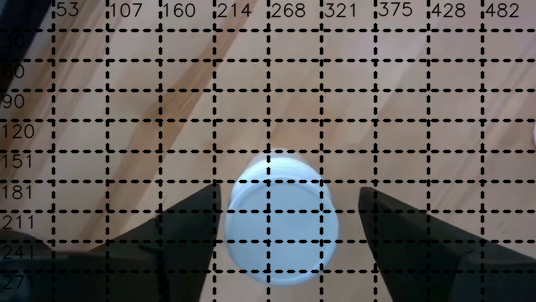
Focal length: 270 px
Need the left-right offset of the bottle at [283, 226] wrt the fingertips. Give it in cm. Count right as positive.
-0.6
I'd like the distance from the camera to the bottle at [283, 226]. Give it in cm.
8.6
